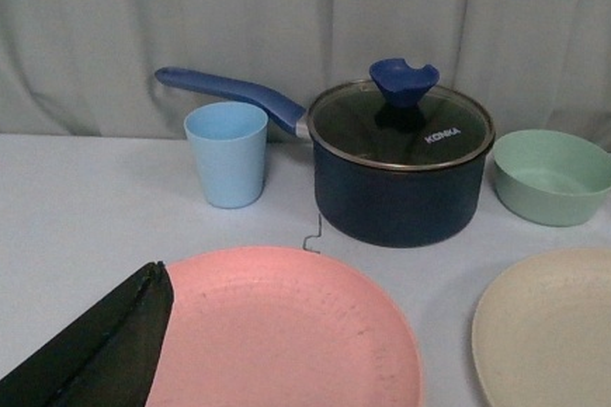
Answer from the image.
Question: To place the green bowl @ (556, 177) at the horizontal centre of the image, should we move it left or right?
Answer: left

Question: Going by the photo, to move the pink plate @ (288, 374) to where the green bowl @ (556, 177) is, would you go right or left?
Answer: right

Question: Is a finger opening of 100 mm too small for the light blue cup?
Answer: no

Question: Which way, left or right, should the cream plate @ (559, 374) be dragged across the image to reach the pink plate @ (288, 374)?
Answer: left

Question: The pink plate @ (288, 374) is fixed in place. Closer to the camera or farther from it: which way does the green bowl @ (556, 177) have to go to reach it?
Answer: closer

